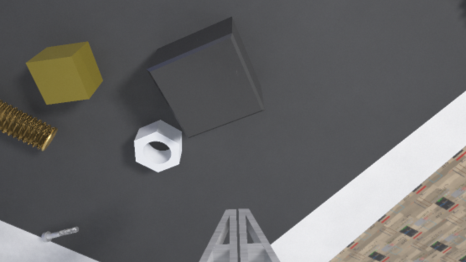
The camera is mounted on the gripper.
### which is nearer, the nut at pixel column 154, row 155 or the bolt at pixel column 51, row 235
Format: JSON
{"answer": "nut"}

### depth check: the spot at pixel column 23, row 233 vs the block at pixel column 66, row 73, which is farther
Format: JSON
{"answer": "spot at pixel column 23, row 233"}

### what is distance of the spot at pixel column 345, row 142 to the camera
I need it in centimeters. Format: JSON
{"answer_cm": 21.5}

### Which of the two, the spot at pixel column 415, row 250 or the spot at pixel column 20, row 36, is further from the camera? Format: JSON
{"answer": "spot at pixel column 415, row 250"}

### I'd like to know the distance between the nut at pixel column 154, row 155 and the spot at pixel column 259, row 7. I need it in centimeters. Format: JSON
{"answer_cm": 10.6}

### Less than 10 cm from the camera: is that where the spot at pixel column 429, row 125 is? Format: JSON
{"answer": false}

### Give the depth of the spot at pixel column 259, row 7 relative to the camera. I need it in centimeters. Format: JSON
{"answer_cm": 17.2}

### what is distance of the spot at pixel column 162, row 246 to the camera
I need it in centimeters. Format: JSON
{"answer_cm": 26.7}

